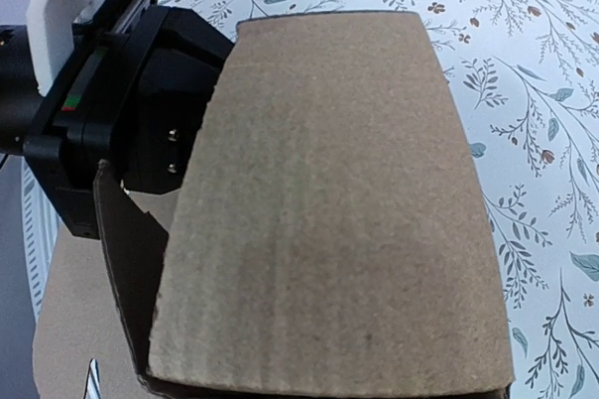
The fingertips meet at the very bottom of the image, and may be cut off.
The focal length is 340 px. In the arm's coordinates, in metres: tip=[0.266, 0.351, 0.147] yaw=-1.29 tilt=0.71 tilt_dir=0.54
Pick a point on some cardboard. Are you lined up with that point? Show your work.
Cardboard: at (327, 286)
Where the gripper would land, going straight down: (364, 338)
Offset right in the image ≈ 0.012 m (as if seen from straight overhead; perspective puts the point's pixel left of the landing spot)
Offset up in the image ≈ 0.030 m
Image right, in the arm's axes = (cos(yaw), sin(yaw)) = (cos(-1.29), sin(-1.29)) = (0.277, -0.961)
Image up, in the arm's axes = (-sin(yaw), cos(yaw)) = (0.961, 0.277)
Move = offset right × image right + offset up × image up = 0.012 × (0.277, -0.961) + 0.030 × (0.961, 0.277) = (0.032, -0.003) m
New position = tip + move = (0.266, 0.351) + (0.032, -0.003) = (0.298, 0.348) m
Distance to move = √(0.032² + (-0.003)²) = 0.032 m
Lined up (within 0.02 m)? 0.032 ≥ 0.02, so no
